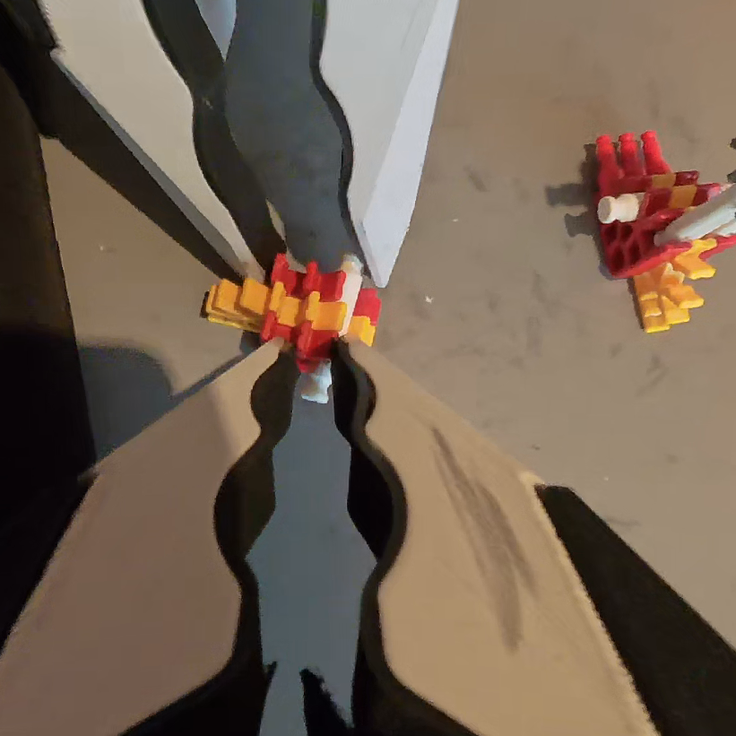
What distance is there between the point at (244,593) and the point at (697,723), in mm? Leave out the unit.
46
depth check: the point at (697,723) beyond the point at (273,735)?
No
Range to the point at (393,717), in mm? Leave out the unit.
69
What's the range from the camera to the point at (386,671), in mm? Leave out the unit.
69
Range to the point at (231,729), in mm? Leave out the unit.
69
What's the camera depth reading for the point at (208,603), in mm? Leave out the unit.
75
